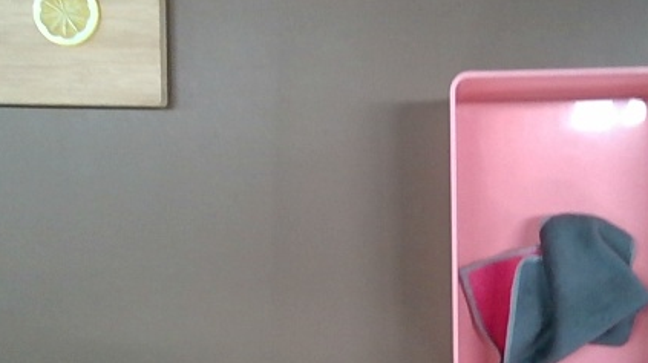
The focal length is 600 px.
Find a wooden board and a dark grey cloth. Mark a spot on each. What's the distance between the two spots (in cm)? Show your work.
Wooden board: pixel (11, 66), depth ≈ 55.1 cm
Dark grey cloth: pixel (579, 296), depth ≈ 54.7 cm
Difference in the image plane ≈ 57.2 cm
Depth difference = 55.1 - 54.7 = 0.4 cm
Distance = √(difference in the image plane² + depth difference²) = √(57.2² + 0.4²) = 57.2 cm
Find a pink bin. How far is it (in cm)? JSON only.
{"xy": [641, 147], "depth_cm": 57.4}
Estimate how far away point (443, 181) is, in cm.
57.9
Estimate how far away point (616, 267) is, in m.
0.552
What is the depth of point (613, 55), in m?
0.562
